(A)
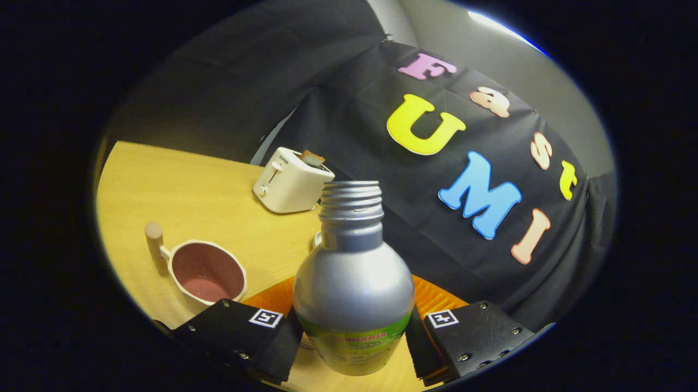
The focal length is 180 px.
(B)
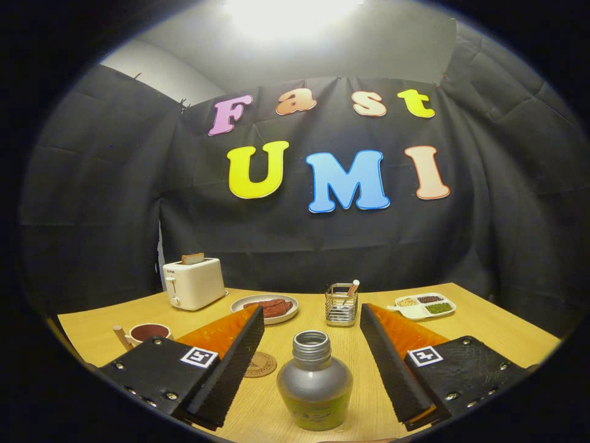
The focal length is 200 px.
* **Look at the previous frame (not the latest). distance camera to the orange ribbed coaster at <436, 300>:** 3.4 inches.
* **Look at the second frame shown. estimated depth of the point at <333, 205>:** 30.3 inches.
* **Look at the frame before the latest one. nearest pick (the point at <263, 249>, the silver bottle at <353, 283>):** The silver bottle at <353, 283>.
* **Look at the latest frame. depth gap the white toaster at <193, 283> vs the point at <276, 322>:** 4.2 inches.
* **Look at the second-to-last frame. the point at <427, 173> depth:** 25.2 inches.
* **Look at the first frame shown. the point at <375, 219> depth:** 3.1 inches.
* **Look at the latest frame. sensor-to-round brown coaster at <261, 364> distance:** 9.9 inches.
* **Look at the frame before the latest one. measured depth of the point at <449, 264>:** 23.2 inches.
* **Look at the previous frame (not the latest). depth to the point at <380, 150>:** 27.7 inches.
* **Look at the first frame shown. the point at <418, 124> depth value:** 26.0 inches.
